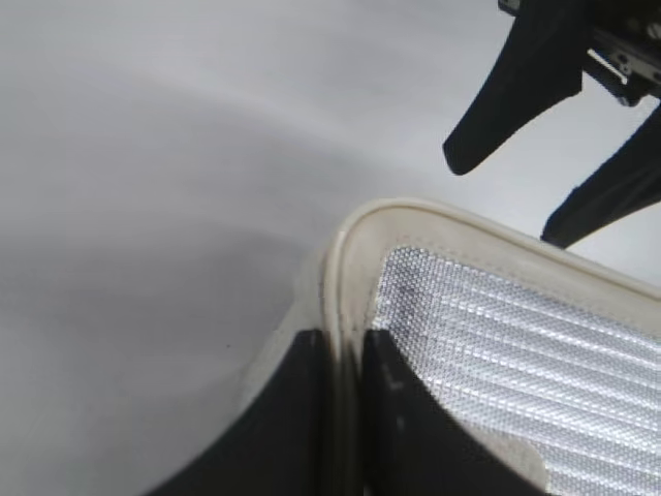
the surface at [124, 47] depth from viewpoint ... 11.5 inches.
the surface at [25, 84] camera depth ... 10.5 inches.
camera depth of the surface at [235, 414] ... 8.9 inches.
the surface at [79, 253] distance from viewpoint ... 9.4 inches.
